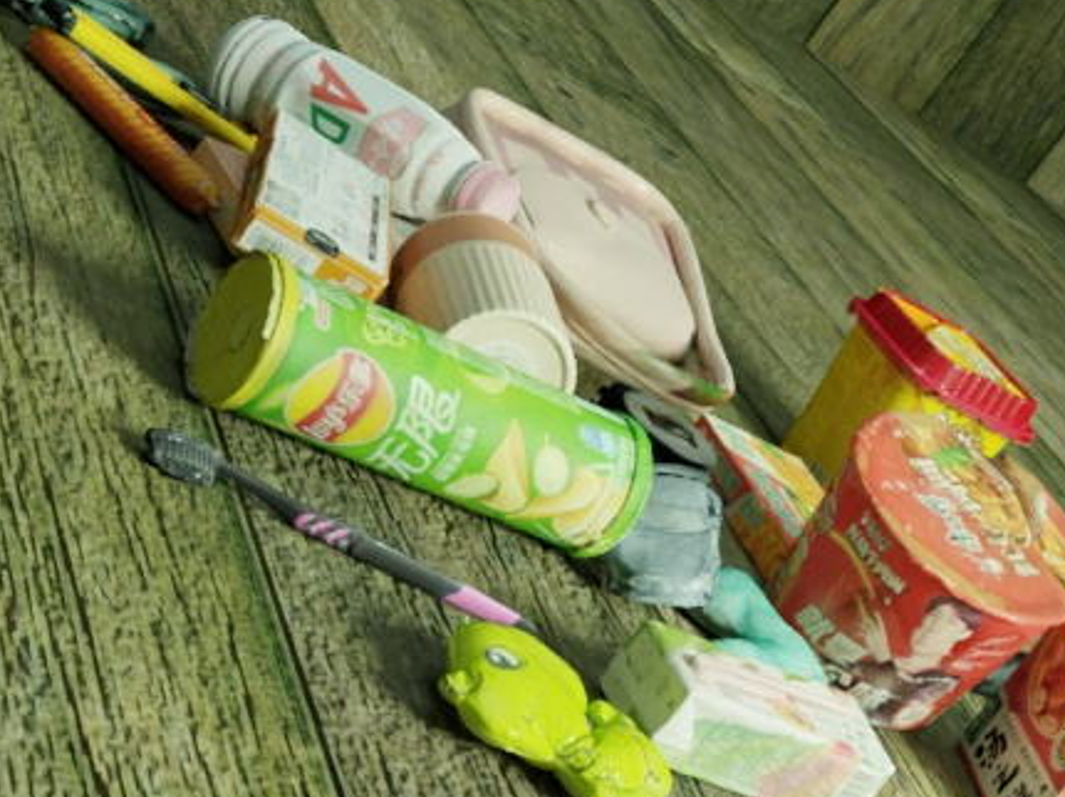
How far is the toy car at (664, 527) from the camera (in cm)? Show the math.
Endpoints: (665, 463), (665, 608)
True size ≈ 7.0 cm
Size in pixels = 608 - 463 = 145 px
Focal length ≈ 2270 px
Depth = focal length · true size / size in pixels = 2270 · 7.0 / 145 = 109.6 cm
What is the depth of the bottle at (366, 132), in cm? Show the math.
Endpoints: (216, 42), (515, 217)
True size ≈ 19.4 cm
Size in pixels = √((515 - 216)² + (217 - 42)²) = 346 px
Depth = focal length · true size / size in pixels = 2270 · 19.4 / 346 = 127.3 cm
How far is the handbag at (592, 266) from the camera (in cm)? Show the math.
Endpoints: (521, 105), (683, 404)
True size ≈ 19.6 cm
Size in pixels = √((683 - 521)² + (404 - 105)²) = 340 px
Depth = focal length · true size / size in pixels = 2270 · 19.6 / 340 = 130.9 cm
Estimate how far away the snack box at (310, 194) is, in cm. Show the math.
Endpoints: (242, 187), (395, 246)
True size ≈ 8.2 cm
Size in pixels = √((395 - 242)² + (246 - 187)²) = 164 px
Depth = focal length · true size / size in pixels = 2270 · 8.2 / 164 = 113.5 cm
